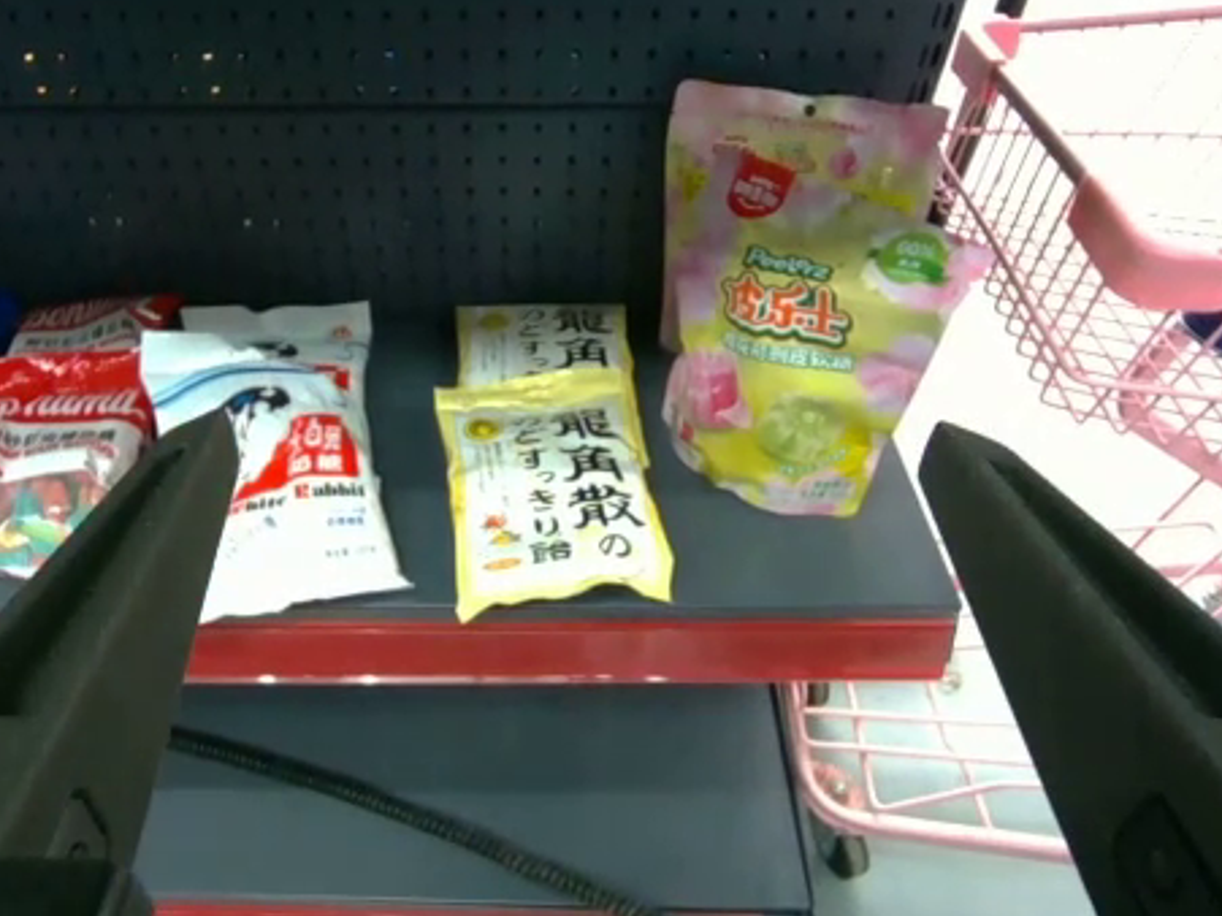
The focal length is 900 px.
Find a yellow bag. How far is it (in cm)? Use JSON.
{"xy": [559, 529], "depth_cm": 52.8}
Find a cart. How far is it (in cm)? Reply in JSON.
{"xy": [1106, 242], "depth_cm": 42.3}
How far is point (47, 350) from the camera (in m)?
0.639
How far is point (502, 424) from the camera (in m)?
0.588
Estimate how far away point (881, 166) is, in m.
0.553
